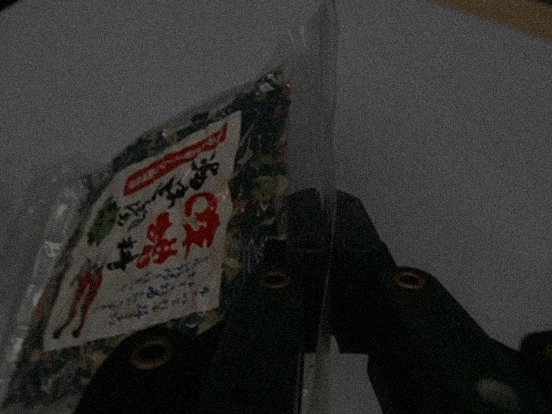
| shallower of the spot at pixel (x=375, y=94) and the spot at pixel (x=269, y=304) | the spot at pixel (x=269, y=304) |
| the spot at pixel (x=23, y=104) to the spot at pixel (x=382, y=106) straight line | 12.2 inches |
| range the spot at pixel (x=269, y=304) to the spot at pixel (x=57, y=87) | 14.3 inches |
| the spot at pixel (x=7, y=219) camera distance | 11.0 inches |
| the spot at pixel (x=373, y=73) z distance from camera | 11.5 inches |
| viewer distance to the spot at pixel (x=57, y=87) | 13.5 inches |
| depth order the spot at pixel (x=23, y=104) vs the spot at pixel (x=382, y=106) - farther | the spot at pixel (x=23, y=104) |
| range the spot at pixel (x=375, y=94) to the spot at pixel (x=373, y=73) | 0.9 inches |
